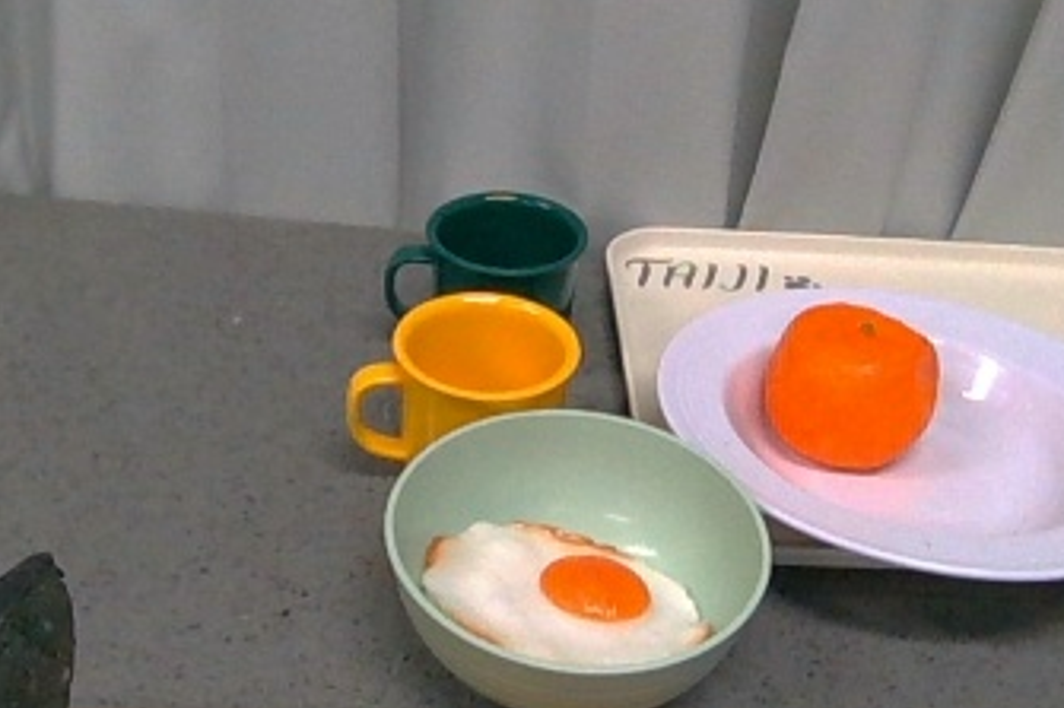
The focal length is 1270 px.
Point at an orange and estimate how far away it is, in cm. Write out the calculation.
Position in the image: (852, 376)
Opposite edges: (770, 367), (934, 408)
Apparent size = sqrt((934 - 770)^2 + (408 - 367)^2) = 169 px
Real size: about 7.1 cm
Depth = focal length * real size / apparent size = 1270 * 7.1 / 169 = 53.4 cm
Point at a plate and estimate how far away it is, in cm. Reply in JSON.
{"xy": [1043, 471], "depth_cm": 57.3}
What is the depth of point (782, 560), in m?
0.516
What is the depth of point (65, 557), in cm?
49.9
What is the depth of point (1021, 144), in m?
0.685
